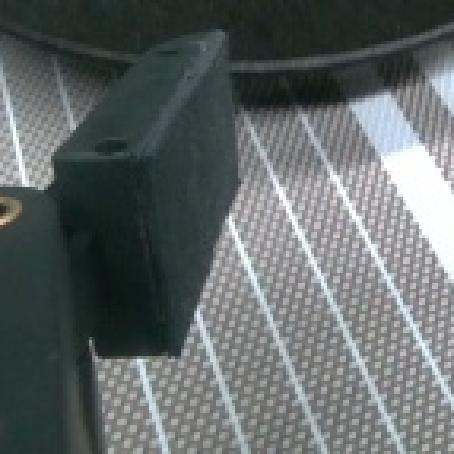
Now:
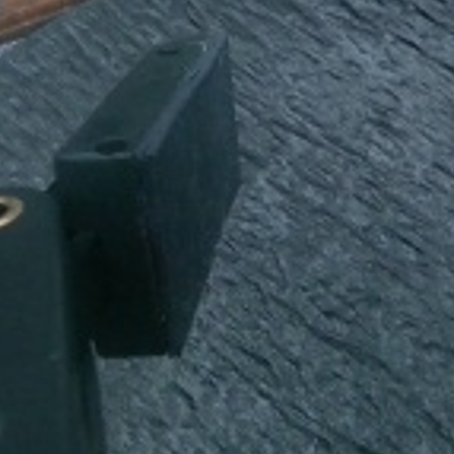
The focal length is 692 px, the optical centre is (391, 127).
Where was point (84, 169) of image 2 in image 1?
on the gripper
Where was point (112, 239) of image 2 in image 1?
on the gripper
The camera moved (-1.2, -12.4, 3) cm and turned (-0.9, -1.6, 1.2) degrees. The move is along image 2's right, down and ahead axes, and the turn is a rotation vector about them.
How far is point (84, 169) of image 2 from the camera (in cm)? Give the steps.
In image 1: it moves with the camera, so can't triangulate
Depth ≈ 7.5 cm
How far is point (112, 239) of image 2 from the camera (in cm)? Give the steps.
In image 1: it moves with the camera, so can't triangulate
Depth ≈ 7.7 cm
